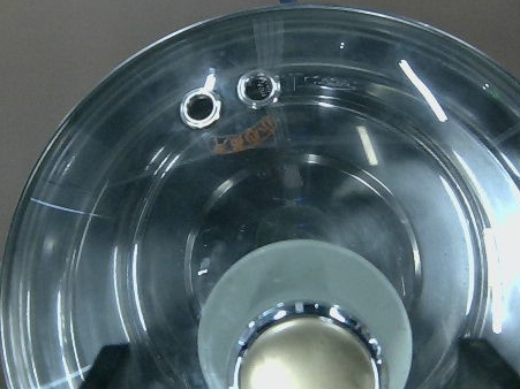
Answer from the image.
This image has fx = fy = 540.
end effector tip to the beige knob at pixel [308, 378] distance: 15 millimeters
